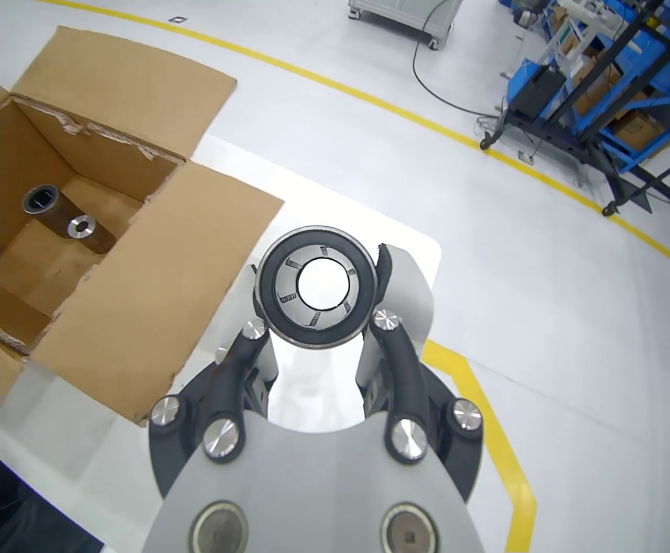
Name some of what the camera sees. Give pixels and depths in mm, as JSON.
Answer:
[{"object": "metal bearing cylinder", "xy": [316, 286], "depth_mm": 404}]

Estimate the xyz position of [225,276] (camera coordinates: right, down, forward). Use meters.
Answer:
(-0.086, 0.010, 0.217)

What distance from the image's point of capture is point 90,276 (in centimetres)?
21.0

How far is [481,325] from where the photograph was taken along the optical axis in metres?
1.062

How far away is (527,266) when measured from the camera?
1235 millimetres

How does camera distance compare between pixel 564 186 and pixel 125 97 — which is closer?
pixel 125 97

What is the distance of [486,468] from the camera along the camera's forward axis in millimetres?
826

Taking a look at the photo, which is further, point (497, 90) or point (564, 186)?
point (497, 90)

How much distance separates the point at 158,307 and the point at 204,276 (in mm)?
43

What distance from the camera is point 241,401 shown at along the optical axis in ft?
0.222

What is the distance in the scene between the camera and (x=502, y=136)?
1.731 meters

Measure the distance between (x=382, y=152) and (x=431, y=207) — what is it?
18.18 inches

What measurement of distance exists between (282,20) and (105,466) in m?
3.072

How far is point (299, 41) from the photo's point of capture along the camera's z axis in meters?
1.981

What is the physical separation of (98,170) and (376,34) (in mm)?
2861

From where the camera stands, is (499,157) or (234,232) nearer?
(234,232)

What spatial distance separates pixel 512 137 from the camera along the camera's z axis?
1.747m

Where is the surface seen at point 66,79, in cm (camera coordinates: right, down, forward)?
(-32.8, -23.7, 28.5)
